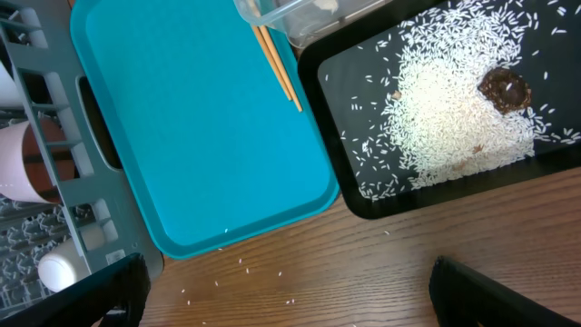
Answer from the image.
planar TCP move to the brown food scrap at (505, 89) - 18.9 cm right, then 2.3 cm up
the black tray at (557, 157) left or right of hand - right
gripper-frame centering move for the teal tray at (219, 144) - 9.3 cm left, then 7.0 cm down
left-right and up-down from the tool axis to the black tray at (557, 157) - 23.6 cm right, then 3.2 cm down
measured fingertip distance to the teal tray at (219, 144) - 31.4 cm
